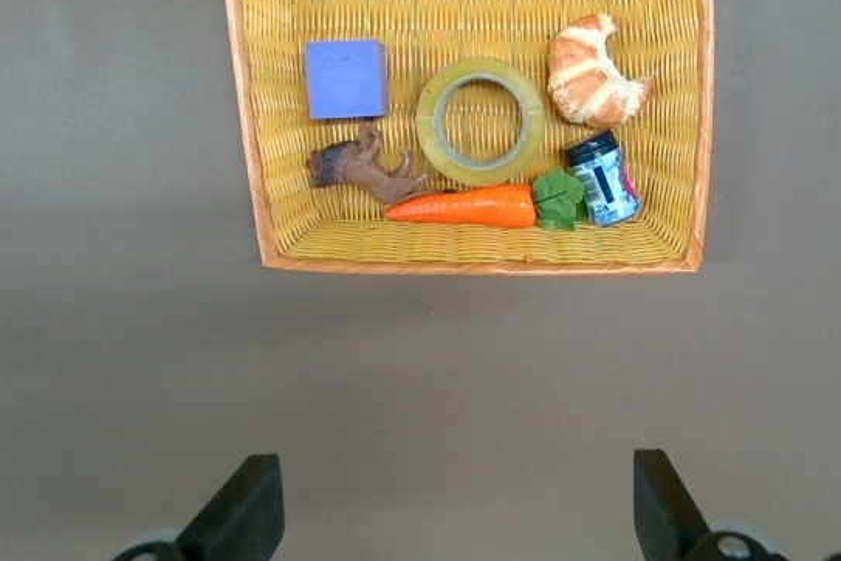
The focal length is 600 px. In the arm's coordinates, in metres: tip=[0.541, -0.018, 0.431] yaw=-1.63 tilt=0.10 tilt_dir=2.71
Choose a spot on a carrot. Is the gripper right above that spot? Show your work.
Carrot: pixel (504, 205)
Where the gripper would land: (499, 216)
Gap right in the picture: about 0.005 m
Gap up in the picture: about 0.010 m
Picture right, in the arm's axes = (cos(yaw), sin(yaw)) = (cos(-1.63), sin(-1.63)) = (-0.059, -0.998)
Picture up, in the arm's axes = (-sin(yaw), cos(yaw)) = (0.998, -0.059)
Move = gap right * picture right + gap up * picture up = 0.005 * (-0.059, -0.998) + 0.010 * (0.998, -0.059) = (0.010, -0.006) m
Target = tip + move = (0.541, -0.018) + (0.010, -0.006) = (0.551, -0.024) m
Length of the move = sqrt(0.010^2 + (-0.006)^2) = 0.012 m
Lined up (within 0.02 m)? 0.012 < 0.02, so yes
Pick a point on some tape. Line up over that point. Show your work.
Tape: pixel (470, 171)
Where the gripper would land: (499, 216)
Gap right in the picture: about -0.025 m
Gap up in the picture: about 0.043 m
Picture right, in the arm's axes = (cos(yaw), sin(yaw)) = (cos(-1.63), sin(-1.63)) = (-0.059, -0.998)
Picture up, in the arm's axes = (-sin(yaw), cos(yaw)) = (0.998, -0.059)
Move = gap right * picture right + gap up * picture up = -0.025 * (-0.059, -0.998) + 0.043 * (0.998, -0.059) = (0.044, 0.022) m
Target = tip + move = (0.541, -0.018) + (0.044, 0.022) = (0.585, 0.004) m
Length of the move = sqrt(0.044^2 + 0.022^2) = 0.049 m
Already lined up (within 0.02 m)? 0.049 >= 0.02, so no
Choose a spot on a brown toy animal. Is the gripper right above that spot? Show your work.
Brown toy animal: pixel (349, 161)
Where the gripper would land: (499, 216)
Gap right in the picture: about -0.135 m
Gap up in the picture: about 0.051 m
Picture right, in the arm's axes = (cos(yaw), sin(yaw)) = (cos(-1.63), sin(-1.63)) = (-0.059, -0.998)
Picture up, in the arm's axes = (-sin(yaw), cos(yaw)) = (0.998, -0.059)
Move = gap right * picture right + gap up * picture up = -0.135 * (-0.059, -0.998) + 0.051 * (0.998, -0.059) = (0.059, 0.132) m
Target = tip + move = (0.541, -0.018) + (0.059, 0.132) = (0.600, 0.114) m
Length of the move = sqrt(0.059^2 + 0.132^2) = 0.145 m
Lined up (within 0.02 m)? 0.145 >= 0.02, so no
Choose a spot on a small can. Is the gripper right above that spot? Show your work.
Small can: pixel (597, 163)
Where the gripper would land: (499, 216)
Gap right in the picture: about 0.087 m
Gap up in the picture: about 0.048 m
Picture right, in the arm's axes = (cos(yaw), sin(yaw)) = (cos(-1.63), sin(-1.63)) = (-0.059, -0.998)
Picture up, in the arm's axes = (-sin(yaw), cos(yaw)) = (0.998, -0.059)
Move = gap right * picture right + gap up * picture up = 0.087 * (-0.059, -0.998) + 0.048 * (0.998, -0.059) = (0.043, -0.090) m
Target = tip + move = (0.541, -0.018) + (0.043, -0.090) = (0.584, -0.108) m
Length of the move = sqrt(0.043^2 + (-0.090)^2) = 0.100 m
Lined up (within 0.02 m)? 0.100 >= 0.02, so no
